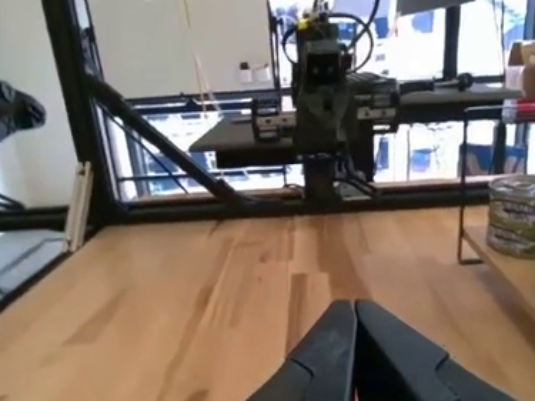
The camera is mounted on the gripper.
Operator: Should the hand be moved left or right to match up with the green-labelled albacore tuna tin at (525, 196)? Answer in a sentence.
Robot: Measured against the claw, the green-labelled albacore tuna tin at (525, 196) lies right.
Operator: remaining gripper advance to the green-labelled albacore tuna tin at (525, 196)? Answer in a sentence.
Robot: In the pointing direction, the distance still to close between the jaws and the green-labelled albacore tuna tin at (525, 196) is 33.1 centimetres.
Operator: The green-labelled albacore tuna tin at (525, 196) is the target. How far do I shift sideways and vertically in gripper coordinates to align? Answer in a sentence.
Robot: The sideways and vertical offset from the gripper's axis to the green-labelled albacore tuna tin at (525, 196) is 18.8 centimetres right and 5.9 centimetres down.
